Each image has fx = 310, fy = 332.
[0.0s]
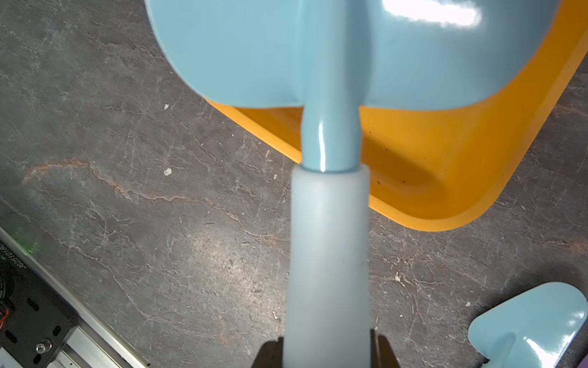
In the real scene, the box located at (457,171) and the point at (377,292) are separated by 12.2 cm, point to point.
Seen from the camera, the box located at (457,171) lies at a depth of 25.3 cm.
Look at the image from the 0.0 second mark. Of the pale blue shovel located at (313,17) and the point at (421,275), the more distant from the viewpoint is the point at (421,275).
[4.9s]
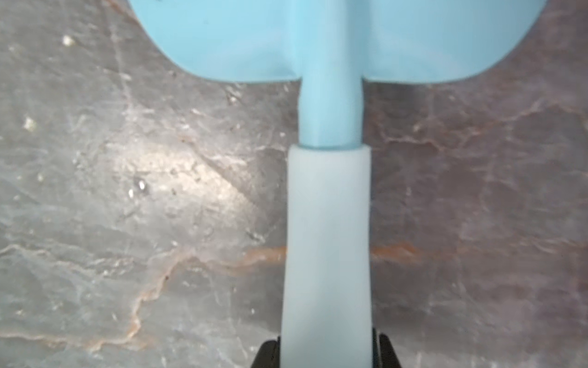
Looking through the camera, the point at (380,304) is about 9.8 cm away.
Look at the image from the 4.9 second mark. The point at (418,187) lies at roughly 8.3 cm from the camera.
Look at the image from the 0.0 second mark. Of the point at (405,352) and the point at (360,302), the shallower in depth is the point at (360,302).
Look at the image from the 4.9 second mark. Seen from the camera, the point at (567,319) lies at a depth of 9.2 cm.
